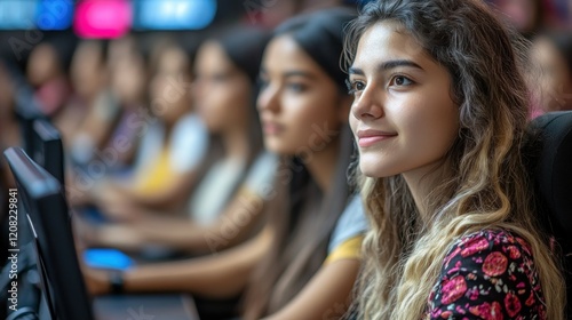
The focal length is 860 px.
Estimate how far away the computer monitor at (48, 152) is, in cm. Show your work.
Edge pixels: (35, 119), (63, 185)
Real size ≈ 12.3 cm
Apparent size = √((63 − 35)² + (185 − 119)²) = 72 px
Depth = focal length × real size / apparent size = 860 × 12.3 / 72 = 146.9 cm
